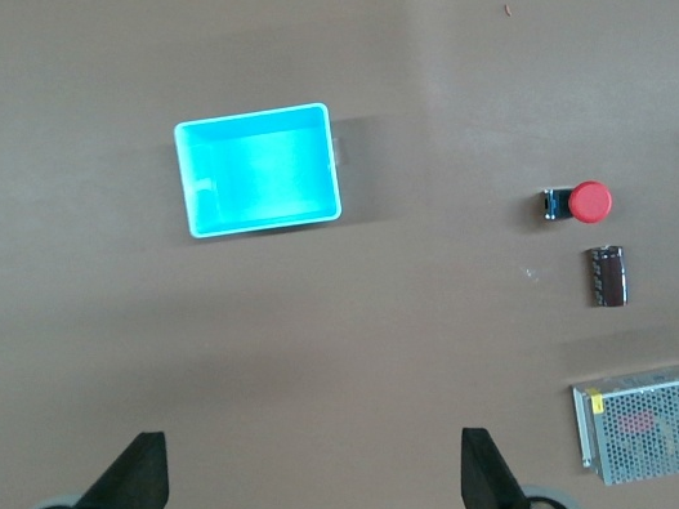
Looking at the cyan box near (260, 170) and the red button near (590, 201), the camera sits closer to the red button.
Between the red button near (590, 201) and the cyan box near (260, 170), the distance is 327 millimeters.
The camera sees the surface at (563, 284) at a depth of 532 millimeters.
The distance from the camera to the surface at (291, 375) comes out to 555 millimeters.
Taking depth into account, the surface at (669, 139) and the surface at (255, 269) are 459 millimeters apart.
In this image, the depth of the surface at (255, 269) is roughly 545 millimeters.
